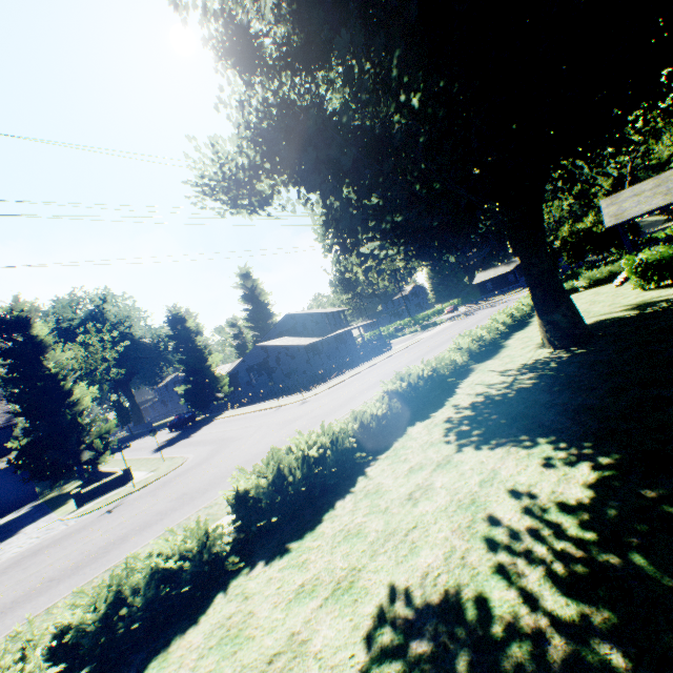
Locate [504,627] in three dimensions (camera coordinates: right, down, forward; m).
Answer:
(1.97, 3.42, 3.96)

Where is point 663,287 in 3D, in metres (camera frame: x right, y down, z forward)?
(18.89, -2.83, 19.47)

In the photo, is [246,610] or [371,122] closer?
[246,610]

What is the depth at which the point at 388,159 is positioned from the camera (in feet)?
28.3

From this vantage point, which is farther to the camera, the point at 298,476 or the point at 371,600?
the point at 298,476

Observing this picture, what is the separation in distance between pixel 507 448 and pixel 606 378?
14.9 feet

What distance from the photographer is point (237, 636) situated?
5.32 metres

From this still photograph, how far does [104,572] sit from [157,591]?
4.41m

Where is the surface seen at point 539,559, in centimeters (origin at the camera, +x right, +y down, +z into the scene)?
(283, 311, 468)

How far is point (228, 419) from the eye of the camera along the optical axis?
112 ft

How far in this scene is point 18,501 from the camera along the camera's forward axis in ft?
89.8

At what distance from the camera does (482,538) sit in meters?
5.46

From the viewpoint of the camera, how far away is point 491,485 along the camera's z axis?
267 inches

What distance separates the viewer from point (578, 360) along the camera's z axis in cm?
1237

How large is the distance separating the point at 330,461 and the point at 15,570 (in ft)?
42.4

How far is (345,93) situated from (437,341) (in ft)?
86.6

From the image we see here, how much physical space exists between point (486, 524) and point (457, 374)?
11787 mm

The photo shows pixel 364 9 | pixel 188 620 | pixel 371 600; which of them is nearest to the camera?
pixel 371 600

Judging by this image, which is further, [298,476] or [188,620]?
[298,476]

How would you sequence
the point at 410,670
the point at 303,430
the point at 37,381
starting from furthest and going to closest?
the point at 37,381, the point at 303,430, the point at 410,670

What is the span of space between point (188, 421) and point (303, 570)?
3986cm

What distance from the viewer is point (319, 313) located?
1982 inches

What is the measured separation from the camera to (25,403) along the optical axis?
2605 centimetres
